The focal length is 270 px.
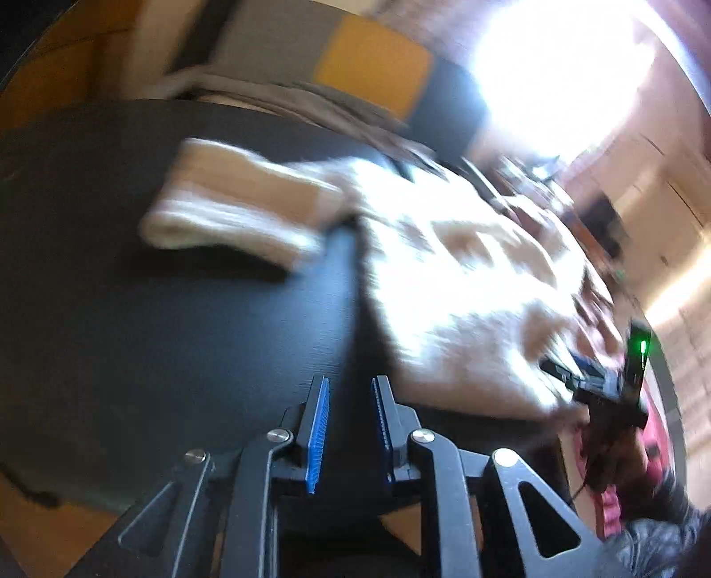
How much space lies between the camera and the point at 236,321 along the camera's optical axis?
7.08 inches

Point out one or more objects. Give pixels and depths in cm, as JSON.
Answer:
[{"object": "dark table", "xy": [147, 320], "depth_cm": 14.8}]

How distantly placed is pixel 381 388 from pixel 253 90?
876mm

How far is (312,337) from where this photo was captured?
20.0 cm

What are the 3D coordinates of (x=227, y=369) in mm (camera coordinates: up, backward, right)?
(-39, -160, -79)

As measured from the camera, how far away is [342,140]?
0.441 metres

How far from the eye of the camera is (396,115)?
802 mm

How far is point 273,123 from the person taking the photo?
373mm

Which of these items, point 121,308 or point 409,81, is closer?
point 121,308

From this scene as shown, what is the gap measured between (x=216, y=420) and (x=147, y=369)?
5.6cm

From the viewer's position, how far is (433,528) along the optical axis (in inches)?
1.69

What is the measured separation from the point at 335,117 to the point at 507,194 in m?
1.069

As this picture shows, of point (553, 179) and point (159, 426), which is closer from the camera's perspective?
point (159, 426)

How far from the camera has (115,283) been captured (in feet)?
0.477

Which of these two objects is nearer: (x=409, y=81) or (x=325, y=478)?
(x=325, y=478)

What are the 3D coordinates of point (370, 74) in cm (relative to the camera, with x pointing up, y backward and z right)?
(84.1, -71.2, 7.1)

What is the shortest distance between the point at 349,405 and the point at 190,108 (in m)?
0.492

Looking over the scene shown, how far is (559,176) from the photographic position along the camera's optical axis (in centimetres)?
120.2
